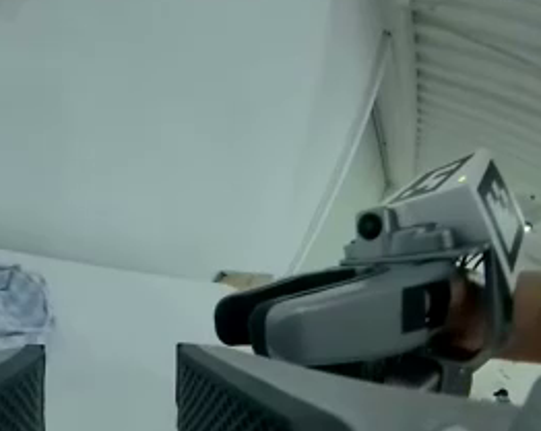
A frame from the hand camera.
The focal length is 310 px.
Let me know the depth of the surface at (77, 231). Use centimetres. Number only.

57.9

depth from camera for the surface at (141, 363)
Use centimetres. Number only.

37.1

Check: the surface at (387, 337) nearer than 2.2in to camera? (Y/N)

N.

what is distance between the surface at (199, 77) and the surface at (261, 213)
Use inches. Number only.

27.6

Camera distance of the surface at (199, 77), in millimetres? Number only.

734

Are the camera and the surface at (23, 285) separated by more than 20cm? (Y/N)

Y.

